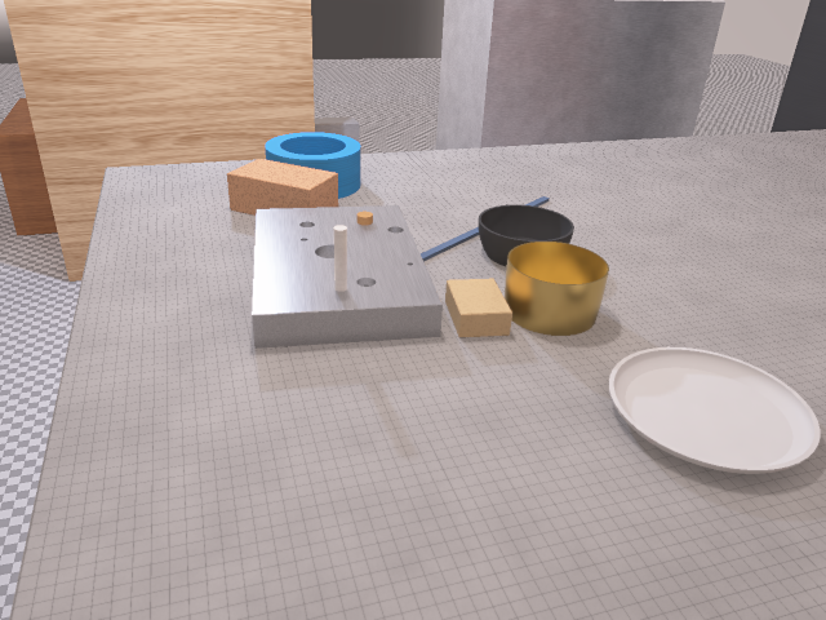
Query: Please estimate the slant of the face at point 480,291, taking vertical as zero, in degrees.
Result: 90
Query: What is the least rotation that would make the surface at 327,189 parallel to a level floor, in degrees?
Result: 89
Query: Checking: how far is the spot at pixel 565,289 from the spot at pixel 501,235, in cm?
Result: 12
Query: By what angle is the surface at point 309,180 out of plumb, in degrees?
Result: 89
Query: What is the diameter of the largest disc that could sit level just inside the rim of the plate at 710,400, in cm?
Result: 12
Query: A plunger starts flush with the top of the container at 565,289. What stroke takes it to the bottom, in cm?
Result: 4
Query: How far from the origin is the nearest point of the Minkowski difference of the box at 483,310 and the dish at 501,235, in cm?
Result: 6
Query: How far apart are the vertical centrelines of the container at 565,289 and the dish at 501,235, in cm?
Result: 11
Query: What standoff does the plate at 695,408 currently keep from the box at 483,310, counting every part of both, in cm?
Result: 9
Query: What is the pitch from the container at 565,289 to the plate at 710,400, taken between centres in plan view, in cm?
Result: 16
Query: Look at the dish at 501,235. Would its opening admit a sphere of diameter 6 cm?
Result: Yes.
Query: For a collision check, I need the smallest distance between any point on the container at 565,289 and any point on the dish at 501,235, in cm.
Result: 3
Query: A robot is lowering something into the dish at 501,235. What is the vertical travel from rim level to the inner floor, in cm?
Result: 3
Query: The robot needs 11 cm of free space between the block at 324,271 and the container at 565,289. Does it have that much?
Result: No.
